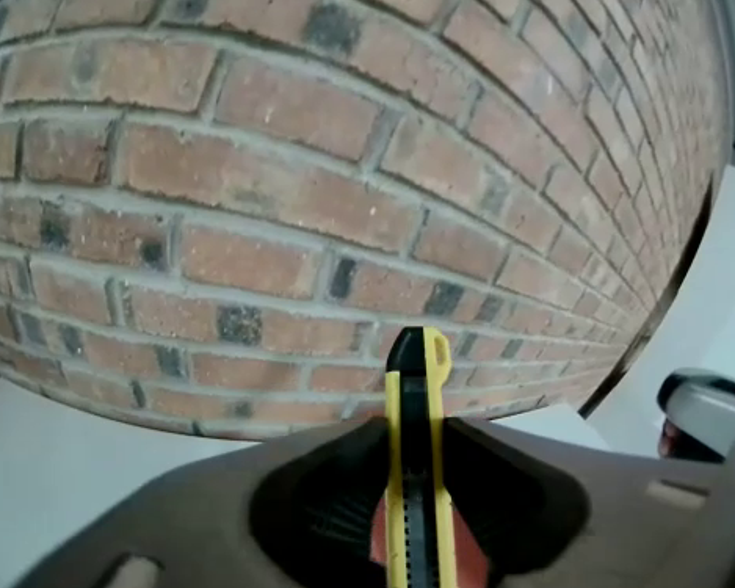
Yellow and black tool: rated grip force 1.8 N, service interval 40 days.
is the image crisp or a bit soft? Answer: A bit soft, with blurry edges
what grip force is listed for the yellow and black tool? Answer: 1.8 N
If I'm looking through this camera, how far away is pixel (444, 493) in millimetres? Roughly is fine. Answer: The scene depth at pixel (444, 493) is 84 millimeters.
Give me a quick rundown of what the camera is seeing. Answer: A gripper at the bottom of the frame is holding a yellow and black utility knife upright. Behind it is a brick-patterned surface that looks curved from the wide-angle lens, with pale surfaces beside it. A white and dark object is partly visible at the right edge.
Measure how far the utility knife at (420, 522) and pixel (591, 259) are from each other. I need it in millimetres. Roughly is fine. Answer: The Euclidean distance from the utility knife at (420, 522) to pixel (591, 259) measures 435 millimeters.
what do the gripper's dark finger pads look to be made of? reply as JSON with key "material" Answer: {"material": "rubber or soft plastic"}
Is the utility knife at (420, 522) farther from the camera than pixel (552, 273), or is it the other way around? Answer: Between the utility knife at (420, 522) and pixel (552, 273), the object deeper in the scene is pixel (552, 273).
